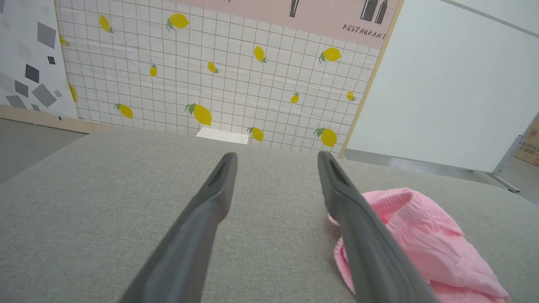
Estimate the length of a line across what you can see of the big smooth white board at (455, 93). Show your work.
Physical size ≈ 76.6 cm
Opposite edges: (429, 161), (486, 18)
Apparent size = √((486 - 429)² + (161 - 18)²) = 154 px
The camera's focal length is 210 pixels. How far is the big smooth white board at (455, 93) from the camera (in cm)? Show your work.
Depth = focal length · physical size / apparent size = 210 · 76.6 / 154 = 104.5 cm
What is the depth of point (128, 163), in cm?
32.9
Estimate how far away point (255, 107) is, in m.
0.908
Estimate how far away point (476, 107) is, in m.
1.065
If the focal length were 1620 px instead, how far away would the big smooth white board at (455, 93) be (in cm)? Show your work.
Depth = focal length · physical size / apparent size = 1620 · 76.6 / 154 = 805.8 cm
